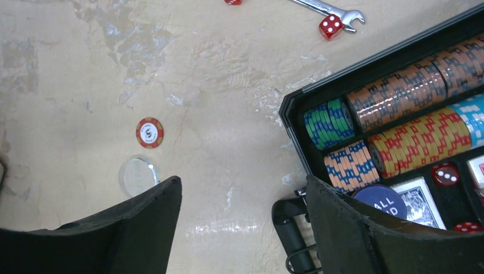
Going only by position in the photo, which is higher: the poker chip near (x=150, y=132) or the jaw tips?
The poker chip near (x=150, y=132)
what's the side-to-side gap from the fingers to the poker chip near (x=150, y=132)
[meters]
Left 0.121 m
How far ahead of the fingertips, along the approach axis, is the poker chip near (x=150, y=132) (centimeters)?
14.2 cm
